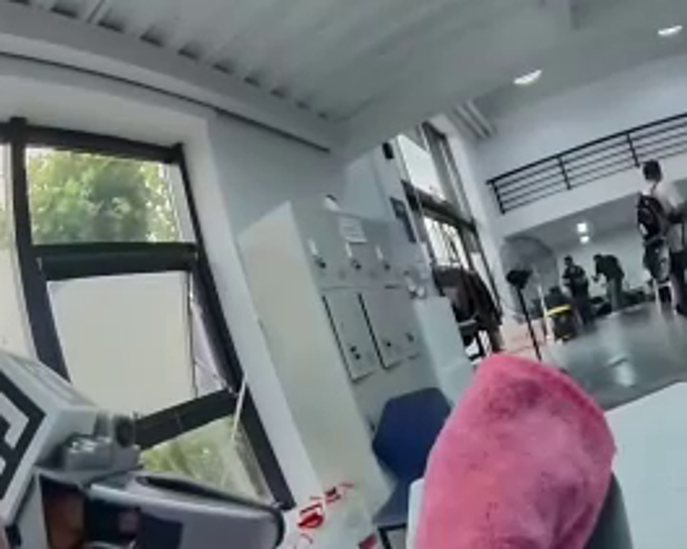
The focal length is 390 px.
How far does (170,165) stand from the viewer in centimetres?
248.3

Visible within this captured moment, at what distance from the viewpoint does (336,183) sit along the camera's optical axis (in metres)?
3.284

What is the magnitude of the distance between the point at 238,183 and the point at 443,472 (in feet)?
8.117

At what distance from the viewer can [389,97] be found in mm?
3068

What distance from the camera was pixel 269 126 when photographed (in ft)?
9.183

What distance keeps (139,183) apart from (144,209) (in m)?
0.157

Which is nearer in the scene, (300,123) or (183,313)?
(183,313)

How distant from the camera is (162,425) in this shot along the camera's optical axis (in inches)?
71.71

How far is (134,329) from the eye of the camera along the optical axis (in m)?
2.089

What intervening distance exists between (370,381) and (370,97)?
7.374ft

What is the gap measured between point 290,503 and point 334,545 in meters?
0.818

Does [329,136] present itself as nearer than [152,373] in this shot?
No

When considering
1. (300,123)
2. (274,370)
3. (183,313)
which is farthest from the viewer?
(300,123)

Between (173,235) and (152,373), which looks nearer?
(152,373)

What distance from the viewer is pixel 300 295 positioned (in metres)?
1.943

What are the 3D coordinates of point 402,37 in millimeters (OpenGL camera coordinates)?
(296, 1563, -2521)

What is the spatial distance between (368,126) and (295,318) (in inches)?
75.80

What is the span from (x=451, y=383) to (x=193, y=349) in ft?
5.420

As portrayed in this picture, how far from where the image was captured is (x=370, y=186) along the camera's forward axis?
375.2 cm

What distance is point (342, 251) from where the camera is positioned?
2.165 meters

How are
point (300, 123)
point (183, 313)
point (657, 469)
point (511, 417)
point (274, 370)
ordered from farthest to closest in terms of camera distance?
point (300, 123)
point (183, 313)
point (274, 370)
point (657, 469)
point (511, 417)

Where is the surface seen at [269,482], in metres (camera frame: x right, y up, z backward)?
(-0.472, -1.127, -2.057)

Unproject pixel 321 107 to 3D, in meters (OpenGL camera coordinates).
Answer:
(-0.205, 1.275, -3.132)
